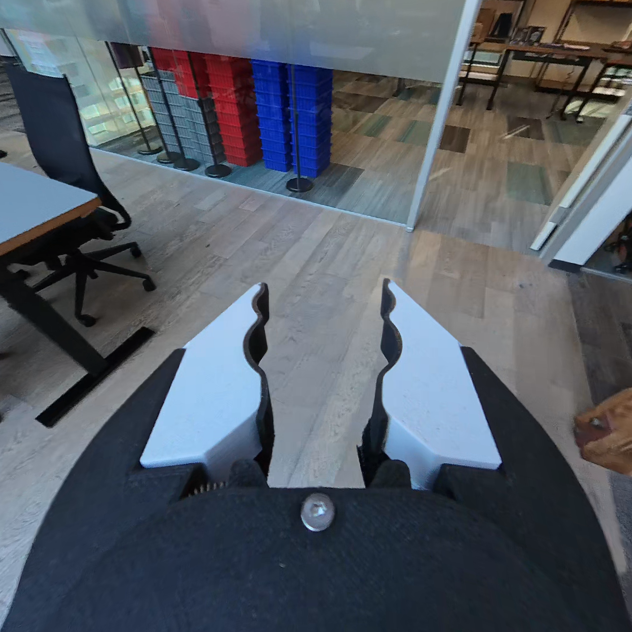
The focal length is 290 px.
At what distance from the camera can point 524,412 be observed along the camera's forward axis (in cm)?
7.0

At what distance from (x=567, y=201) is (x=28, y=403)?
10.225ft

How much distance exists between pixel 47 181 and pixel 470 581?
157.8 centimetres

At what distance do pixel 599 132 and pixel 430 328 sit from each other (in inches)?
100.64

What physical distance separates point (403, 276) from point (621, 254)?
1579mm

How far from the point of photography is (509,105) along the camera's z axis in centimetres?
451.7

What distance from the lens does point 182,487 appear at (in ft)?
0.195

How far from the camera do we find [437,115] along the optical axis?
1.634 metres

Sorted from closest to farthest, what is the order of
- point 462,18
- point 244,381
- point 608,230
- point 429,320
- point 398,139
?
point 244,381
point 429,320
point 462,18
point 608,230
point 398,139

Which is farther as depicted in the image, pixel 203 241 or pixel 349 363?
pixel 203 241

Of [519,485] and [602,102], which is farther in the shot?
[602,102]

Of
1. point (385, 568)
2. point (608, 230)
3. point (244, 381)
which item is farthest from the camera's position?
point (608, 230)

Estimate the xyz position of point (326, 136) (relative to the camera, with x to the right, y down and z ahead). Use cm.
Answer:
(10.4, -170.7, 272.8)

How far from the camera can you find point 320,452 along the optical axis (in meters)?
1.200

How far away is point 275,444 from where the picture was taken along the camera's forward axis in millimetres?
1219

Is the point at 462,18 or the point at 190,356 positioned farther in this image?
the point at 462,18

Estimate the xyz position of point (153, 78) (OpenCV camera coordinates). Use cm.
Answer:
(-141.7, -207.7, 254.9)

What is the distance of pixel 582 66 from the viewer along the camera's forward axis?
4254mm

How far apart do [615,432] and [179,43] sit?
3240 millimetres

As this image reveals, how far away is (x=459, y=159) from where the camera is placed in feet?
10.269

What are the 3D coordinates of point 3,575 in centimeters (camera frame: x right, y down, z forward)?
(-98.5, 82.0, 97.7)

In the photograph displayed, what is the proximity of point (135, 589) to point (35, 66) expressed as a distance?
443.8cm

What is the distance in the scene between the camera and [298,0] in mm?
1572
